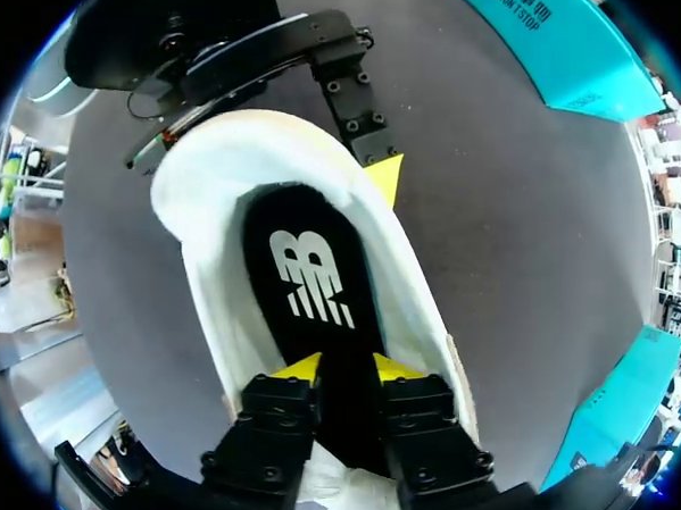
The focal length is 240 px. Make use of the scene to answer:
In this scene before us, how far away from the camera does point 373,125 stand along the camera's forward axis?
92mm

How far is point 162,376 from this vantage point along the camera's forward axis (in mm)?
169

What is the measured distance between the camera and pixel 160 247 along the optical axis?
162mm

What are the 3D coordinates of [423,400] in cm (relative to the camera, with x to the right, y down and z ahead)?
(2.9, 5.1, 6.9)

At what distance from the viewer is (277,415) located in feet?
0.22

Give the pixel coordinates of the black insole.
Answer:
(310, 273)

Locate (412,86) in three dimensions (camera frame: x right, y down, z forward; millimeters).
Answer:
(55, -135, 150)

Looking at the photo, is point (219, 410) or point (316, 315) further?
point (219, 410)

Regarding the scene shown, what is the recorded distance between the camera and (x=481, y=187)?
0.503ft

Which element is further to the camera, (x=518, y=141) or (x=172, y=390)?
(x=172, y=390)

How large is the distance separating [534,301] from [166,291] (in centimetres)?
32.0

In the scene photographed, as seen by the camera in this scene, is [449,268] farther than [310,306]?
Yes

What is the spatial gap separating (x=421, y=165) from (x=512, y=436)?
0.31m

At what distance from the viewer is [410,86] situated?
151mm

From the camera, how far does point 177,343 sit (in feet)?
0.54

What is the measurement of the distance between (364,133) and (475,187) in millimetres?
109

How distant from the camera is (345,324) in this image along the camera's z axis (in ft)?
0.36

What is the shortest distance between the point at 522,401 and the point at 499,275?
154 millimetres
